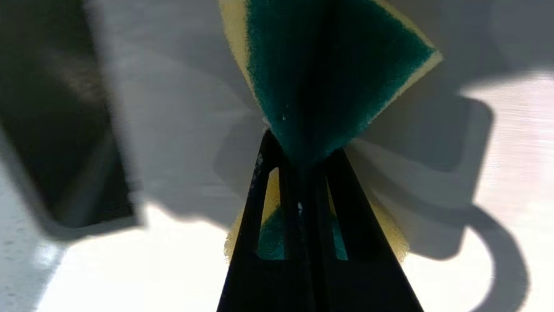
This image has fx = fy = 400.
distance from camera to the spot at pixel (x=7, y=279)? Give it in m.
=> About 0.237 m.
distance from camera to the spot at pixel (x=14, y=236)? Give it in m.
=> About 0.225 m.
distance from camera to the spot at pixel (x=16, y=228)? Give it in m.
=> About 0.222 m.
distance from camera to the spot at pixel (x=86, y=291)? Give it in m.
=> About 0.249 m.
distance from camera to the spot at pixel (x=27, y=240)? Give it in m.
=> About 0.227 m.
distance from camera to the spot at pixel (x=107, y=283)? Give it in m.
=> About 0.248 m.
